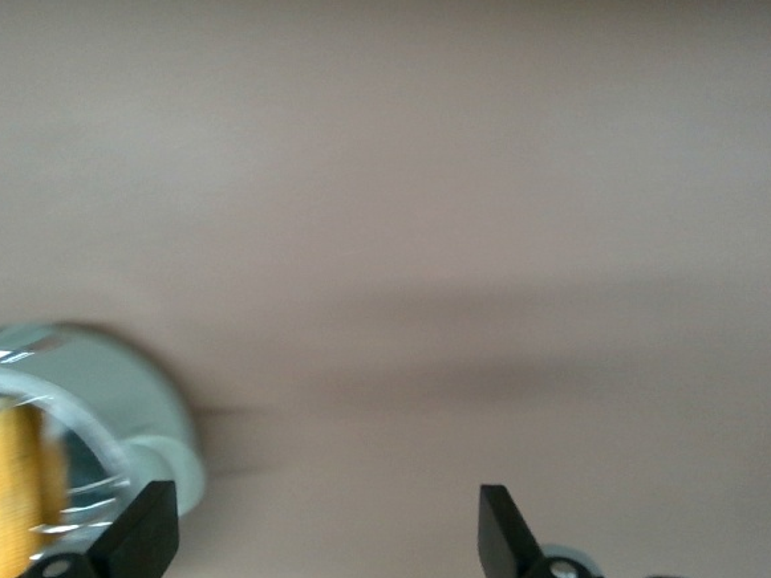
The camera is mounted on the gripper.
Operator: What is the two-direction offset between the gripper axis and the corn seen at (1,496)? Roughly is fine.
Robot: It's 0.25 metres to the left and 0.10 metres down.
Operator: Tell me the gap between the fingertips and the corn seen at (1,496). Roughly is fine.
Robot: 0.34 metres from the fingertips.
